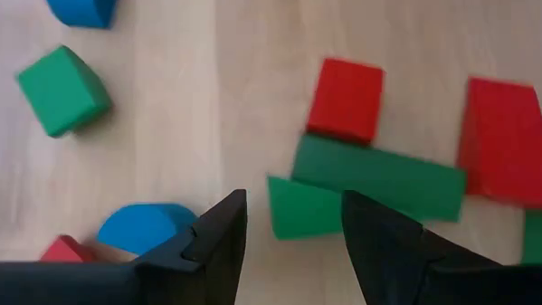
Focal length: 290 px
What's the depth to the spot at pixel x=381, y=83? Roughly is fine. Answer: About 0.13 m.
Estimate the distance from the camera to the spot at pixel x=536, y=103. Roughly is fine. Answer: About 0.13 m.
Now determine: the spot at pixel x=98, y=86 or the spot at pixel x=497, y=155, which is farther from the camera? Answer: The spot at pixel x=98, y=86.
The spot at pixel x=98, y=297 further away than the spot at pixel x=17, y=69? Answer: No.
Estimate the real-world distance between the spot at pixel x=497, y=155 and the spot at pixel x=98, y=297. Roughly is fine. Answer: About 0.14 m.
